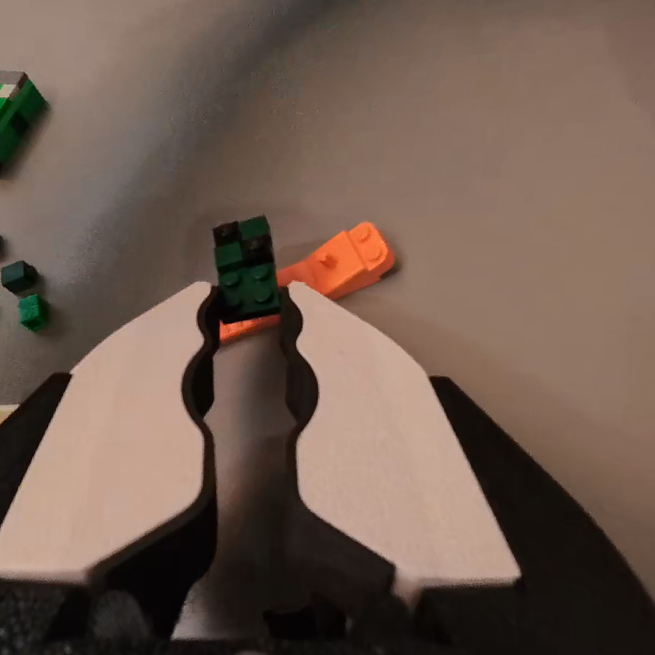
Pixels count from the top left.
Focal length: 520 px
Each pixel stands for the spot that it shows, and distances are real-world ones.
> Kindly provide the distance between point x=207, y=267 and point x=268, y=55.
10.6 cm or so.
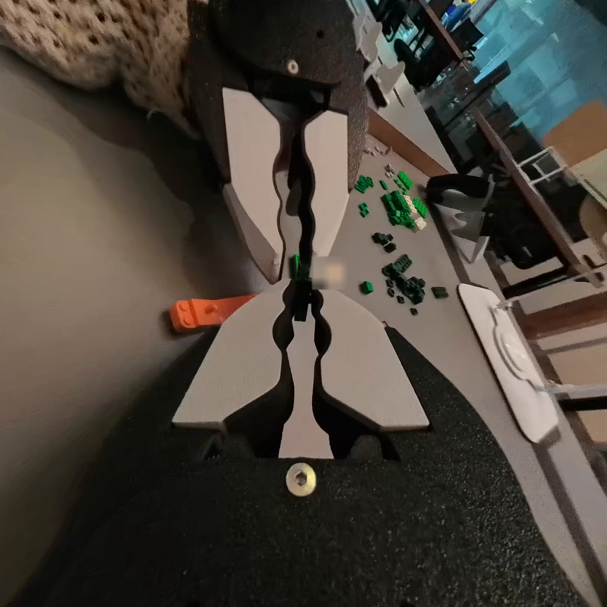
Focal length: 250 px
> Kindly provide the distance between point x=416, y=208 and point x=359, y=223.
18.5 cm or so.
